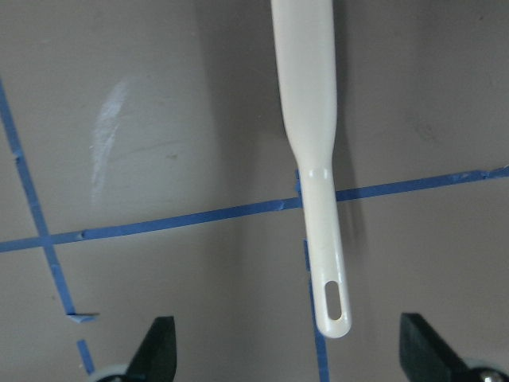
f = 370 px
Compute the x-y correction (end-effector frame, no approach) needed to point the gripper at the brush near (312, 119). Use m. Round it.
Answer:
Right 0.02 m and up 0.10 m
After a 0.06 m push forward along its pointing axis, is the end effector still shy of the brush near (312, 119)?
Answer:
Yes
